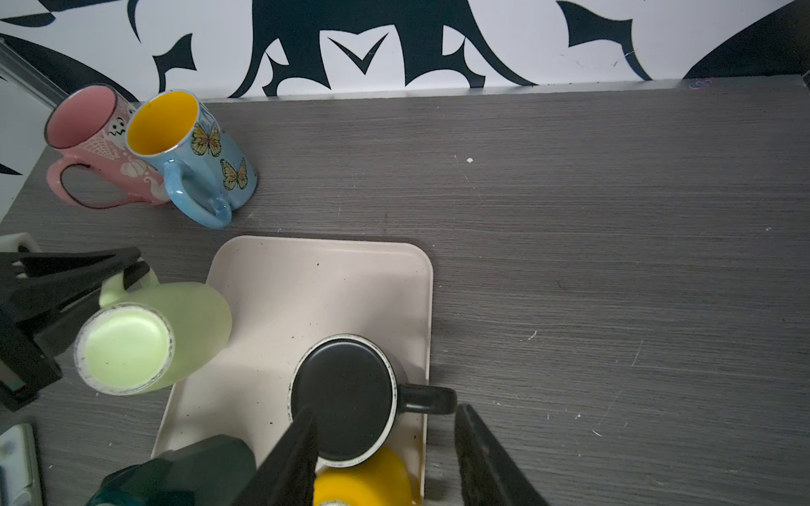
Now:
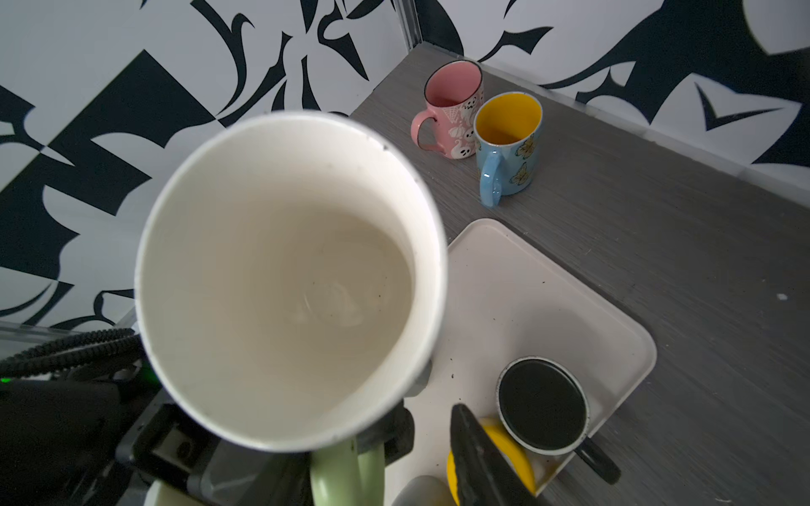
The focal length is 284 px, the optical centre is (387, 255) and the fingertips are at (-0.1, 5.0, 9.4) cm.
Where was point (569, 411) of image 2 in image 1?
[369, 376]
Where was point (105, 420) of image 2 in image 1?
out of view
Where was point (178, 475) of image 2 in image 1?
out of view
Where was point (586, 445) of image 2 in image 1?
[407, 397]
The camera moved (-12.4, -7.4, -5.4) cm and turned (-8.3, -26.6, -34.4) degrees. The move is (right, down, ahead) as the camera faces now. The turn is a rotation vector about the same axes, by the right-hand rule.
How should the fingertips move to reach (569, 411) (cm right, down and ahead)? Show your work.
In image 1: (369, 376)
Lens distortion: small
Corrected for the turn = (369, 376) rotated by (8.3, 26.6, 34.4) degrees = (442, 342)
Parallax in x = 442 − 569 = -127 px
Pixels from centre = 442 − 387 = 55 px
Depth = (focal length × move right − pixels from centre × move ahead) / parallax = (284 × (-12.4) − 55 × (-5.4)) / (-127) = (-3521.6 − (-297)) / (-127) = -3224.6 / (-127) = 25.4 cm
Right of the camera ≈ 16.4 cm
Down from the camera ≈ 13.1 cm
From the fingertips = (right, down, depth) − fingertips = (16.4, 13.1, 25.4) − (-0.1, 5.0, 9.4) = (16.5, 8.1, 16.0) cm
Between the fingers? no
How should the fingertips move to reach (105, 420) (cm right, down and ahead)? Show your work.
In image 1: out of view, so can't triangulate
Depth ≈ 14.7 cm
Right of the camera ≈ -14.6 cm
Down from the camera ≈ 8.0 cm
From the fingertips = (right, down, depth) − fingertips = (-14.6, 8.0, 14.7) − (-0.1, 5.0, 9.4) = (-14.5, 3.0, 5.3) cm
Between the fingers? no
